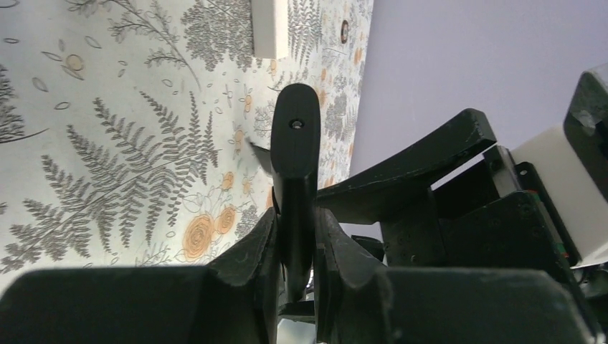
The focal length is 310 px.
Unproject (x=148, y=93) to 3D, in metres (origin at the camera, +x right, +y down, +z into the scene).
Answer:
(-0.097, -0.050, 0.188)

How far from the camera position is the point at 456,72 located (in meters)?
0.752

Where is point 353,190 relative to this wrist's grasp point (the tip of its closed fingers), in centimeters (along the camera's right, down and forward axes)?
(2.9, -1.0, 2.3)

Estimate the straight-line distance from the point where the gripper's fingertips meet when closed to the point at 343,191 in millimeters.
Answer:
35

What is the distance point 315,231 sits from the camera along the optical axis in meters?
0.107

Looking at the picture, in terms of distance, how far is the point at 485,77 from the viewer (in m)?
0.732

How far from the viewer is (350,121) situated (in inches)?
30.26

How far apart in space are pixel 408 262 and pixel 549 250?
0.252 ft

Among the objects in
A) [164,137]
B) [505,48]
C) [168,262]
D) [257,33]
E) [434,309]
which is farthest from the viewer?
[505,48]

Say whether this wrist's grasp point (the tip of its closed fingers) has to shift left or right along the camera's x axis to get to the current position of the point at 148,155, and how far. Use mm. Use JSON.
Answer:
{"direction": "left", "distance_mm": 98}

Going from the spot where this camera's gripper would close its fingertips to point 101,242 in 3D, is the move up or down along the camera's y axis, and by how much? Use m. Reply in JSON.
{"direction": "down", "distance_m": 0.020}

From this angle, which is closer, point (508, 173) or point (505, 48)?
point (508, 173)

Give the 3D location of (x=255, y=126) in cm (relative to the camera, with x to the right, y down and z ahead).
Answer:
(-5.2, -5.1, 32.0)

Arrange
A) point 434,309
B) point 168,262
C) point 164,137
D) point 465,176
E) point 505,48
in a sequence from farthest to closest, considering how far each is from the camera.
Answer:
point 505,48
point 168,262
point 164,137
point 465,176
point 434,309

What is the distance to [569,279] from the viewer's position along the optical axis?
4.49 inches

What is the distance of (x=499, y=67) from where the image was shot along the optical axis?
0.720 m

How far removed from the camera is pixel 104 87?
0.528 ft

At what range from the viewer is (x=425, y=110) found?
0.792m

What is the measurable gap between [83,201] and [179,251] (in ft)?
0.313

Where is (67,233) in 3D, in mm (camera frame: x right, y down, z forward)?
(-122, 30, 157)

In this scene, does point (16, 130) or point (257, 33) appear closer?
point (16, 130)

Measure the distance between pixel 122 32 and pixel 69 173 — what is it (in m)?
0.079

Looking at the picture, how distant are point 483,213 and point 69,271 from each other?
0.526ft

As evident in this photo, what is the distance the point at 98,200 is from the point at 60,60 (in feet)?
0.239

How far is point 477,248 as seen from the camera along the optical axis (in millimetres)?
147

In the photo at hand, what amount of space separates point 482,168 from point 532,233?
0.049 meters

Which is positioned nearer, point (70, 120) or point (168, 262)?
point (70, 120)
